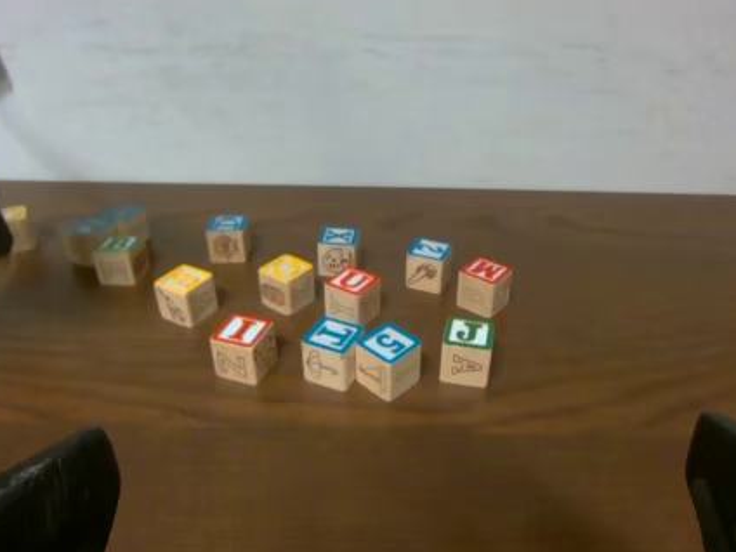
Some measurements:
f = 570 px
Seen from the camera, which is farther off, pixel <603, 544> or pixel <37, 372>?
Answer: pixel <37, 372>
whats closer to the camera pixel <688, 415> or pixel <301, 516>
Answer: pixel <301, 516>
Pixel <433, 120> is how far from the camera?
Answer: about 22.9 inches
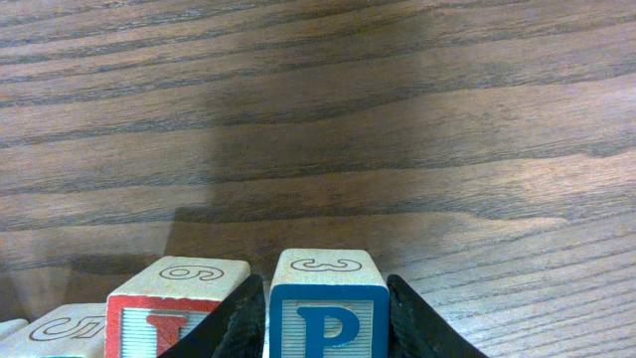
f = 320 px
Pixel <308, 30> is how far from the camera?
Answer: about 4.1 inches
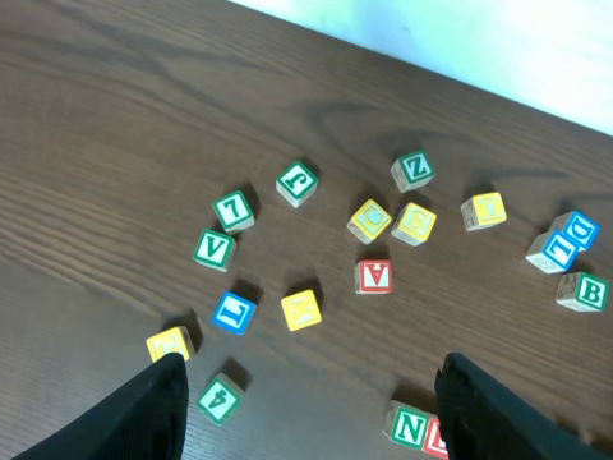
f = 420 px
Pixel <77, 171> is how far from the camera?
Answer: about 16.6 inches
